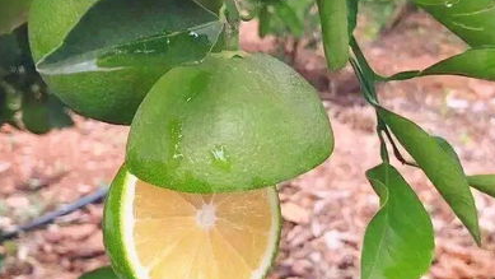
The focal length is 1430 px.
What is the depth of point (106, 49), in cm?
44.7
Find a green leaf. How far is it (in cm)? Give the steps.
Pixel: (136, 33)
Opposite edges: (37, 64), (216, 17)
Apparent size = √((216 − 37)² + (64 − 17)²) = 185 px
Real size ≈ 5.9 cm
Depth = focal length × real size ÷ apparent size = 1430 × 5.9 ÷ 185 = 45.6 cm
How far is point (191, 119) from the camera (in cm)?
49.5
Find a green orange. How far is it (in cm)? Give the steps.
Pixel: (228, 126)
Opposite edges: (129, 139), (325, 114)
Apparent size = √((325 − 129)² + (139 − 114)²) = 198 px
Real size ≈ 6.8 cm
Depth = focal length × real size ÷ apparent size = 1430 × 6.8 ÷ 198 = 49.1 cm
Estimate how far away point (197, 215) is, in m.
0.608
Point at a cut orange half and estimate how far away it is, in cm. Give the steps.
Pixel: (191, 245)
Opposite edges: (104, 231), (274, 257)
Apparent size = √((274 − 104)² + (257 − 231)²) = 172 px
Real size ≈ 7.2 cm
Depth = focal length × real size ÷ apparent size = 1430 × 7.2 ÷ 172 = 59.9 cm
